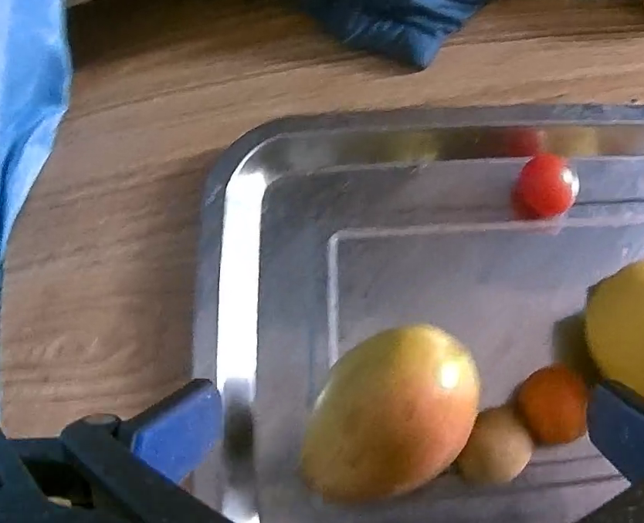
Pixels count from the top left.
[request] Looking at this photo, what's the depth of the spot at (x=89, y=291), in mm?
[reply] 249
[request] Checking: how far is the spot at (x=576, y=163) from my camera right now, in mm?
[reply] 235
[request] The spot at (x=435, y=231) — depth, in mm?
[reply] 235
